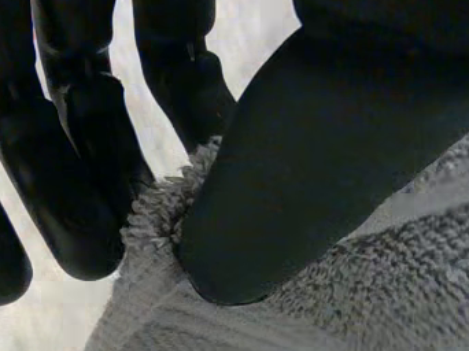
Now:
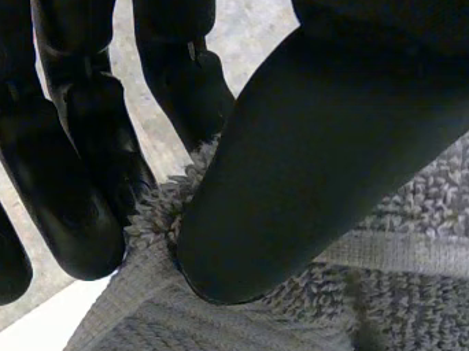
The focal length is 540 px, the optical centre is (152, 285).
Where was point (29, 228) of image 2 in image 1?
[36, 339]
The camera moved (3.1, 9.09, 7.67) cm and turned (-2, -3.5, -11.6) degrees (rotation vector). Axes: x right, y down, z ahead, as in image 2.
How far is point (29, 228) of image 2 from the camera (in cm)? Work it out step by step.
Same point in image 1: (36, 339)
Lens distortion: small
Corrected for the turn = (36, 339) rotated by (2, 3.5, 11.6) degrees = (64, 299)
Shift in y = 299 − 228 = 71 px
Pixels from centre = 299 − 285 = 14 px
Depth = (focal length × move down − pixels from centre × move ahead) / shift = (540 × 9.09 − 14 × 7.67) / 71 = (4908.6 − 107.38) / 71 = 4801.22 / 71 = 67.6 cm
